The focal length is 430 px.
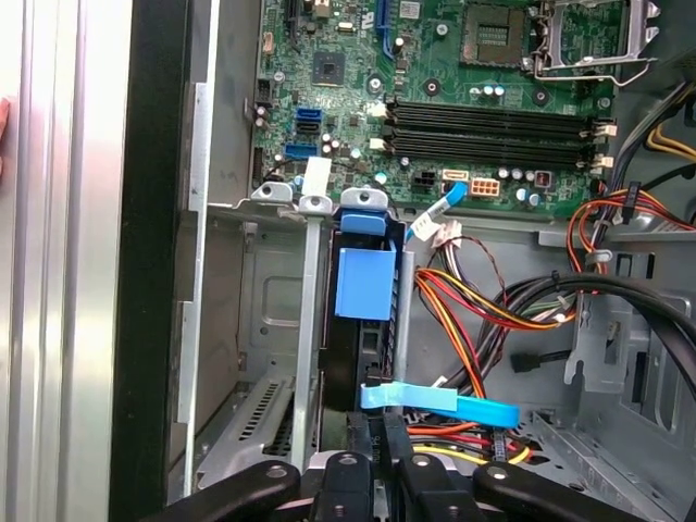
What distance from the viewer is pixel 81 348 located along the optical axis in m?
0.326

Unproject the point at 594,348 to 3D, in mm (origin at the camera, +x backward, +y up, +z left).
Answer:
(-261, -50, -150)

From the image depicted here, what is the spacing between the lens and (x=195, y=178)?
0.494 ft

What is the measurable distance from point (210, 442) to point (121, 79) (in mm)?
263

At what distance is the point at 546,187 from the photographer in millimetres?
290

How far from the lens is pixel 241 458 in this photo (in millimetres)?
193

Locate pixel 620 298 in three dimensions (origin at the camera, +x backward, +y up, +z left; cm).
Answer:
(-25.8, -1.9, -16.5)

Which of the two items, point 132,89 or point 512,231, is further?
point 512,231

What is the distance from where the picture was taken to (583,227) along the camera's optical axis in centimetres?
29.7

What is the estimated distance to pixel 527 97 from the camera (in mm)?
294

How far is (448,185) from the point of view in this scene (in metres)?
0.290

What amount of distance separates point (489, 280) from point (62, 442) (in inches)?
13.78

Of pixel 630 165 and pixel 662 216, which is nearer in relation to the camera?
pixel 662 216

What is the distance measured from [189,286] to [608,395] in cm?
26.7

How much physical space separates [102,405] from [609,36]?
17.89 inches

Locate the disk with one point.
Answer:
(364, 286)

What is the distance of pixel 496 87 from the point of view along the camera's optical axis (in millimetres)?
292

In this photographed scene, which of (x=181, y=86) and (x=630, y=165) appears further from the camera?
(x=630, y=165)
